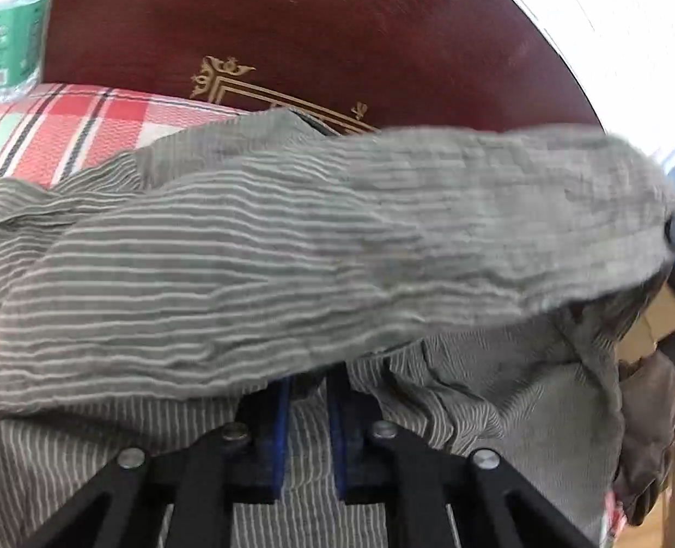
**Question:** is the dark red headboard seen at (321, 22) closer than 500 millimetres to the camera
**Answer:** yep

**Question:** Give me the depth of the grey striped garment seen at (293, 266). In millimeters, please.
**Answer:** 101 millimetres

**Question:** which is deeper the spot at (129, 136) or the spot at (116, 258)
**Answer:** the spot at (129, 136)

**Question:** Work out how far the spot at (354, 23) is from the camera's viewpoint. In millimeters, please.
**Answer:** 229 millimetres

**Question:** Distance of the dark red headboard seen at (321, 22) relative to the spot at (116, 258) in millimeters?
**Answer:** 259 millimetres

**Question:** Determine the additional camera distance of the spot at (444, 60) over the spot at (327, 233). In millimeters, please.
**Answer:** 168 millimetres

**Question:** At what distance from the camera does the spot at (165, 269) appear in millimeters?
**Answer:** 88 millimetres

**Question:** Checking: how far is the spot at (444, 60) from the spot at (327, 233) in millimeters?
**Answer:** 284 millimetres

